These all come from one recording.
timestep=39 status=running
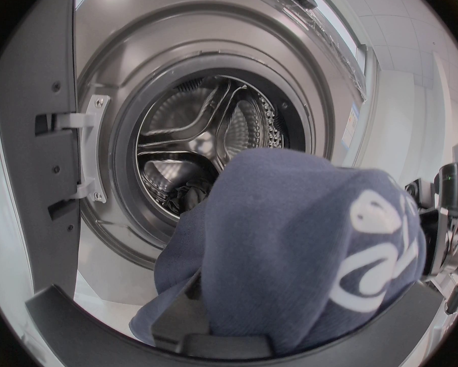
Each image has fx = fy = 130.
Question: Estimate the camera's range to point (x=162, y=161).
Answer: 410 mm.

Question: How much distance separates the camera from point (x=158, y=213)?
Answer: About 225 mm.

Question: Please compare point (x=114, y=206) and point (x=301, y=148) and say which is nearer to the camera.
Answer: Point (x=114, y=206) is closest.

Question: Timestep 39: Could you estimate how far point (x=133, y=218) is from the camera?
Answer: About 158 mm from the camera.

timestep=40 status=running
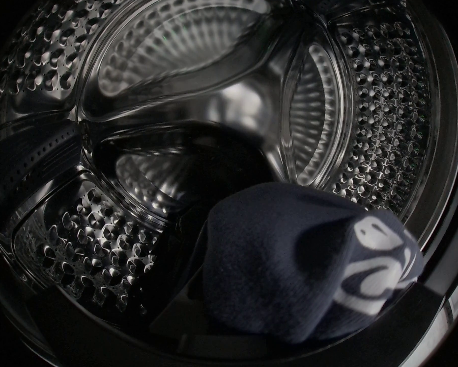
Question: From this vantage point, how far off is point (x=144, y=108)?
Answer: About 132 mm.

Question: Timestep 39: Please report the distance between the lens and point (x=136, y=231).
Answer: I'd say 169 mm.

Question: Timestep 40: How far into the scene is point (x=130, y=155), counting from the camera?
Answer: 170 mm.

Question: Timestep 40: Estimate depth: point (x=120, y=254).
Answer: Looks like 142 mm.

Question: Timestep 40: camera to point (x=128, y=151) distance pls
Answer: It's roughly 165 mm from the lens.

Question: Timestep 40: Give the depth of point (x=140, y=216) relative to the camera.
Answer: It's roughly 217 mm from the lens.

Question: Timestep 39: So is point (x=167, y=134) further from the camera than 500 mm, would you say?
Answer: no

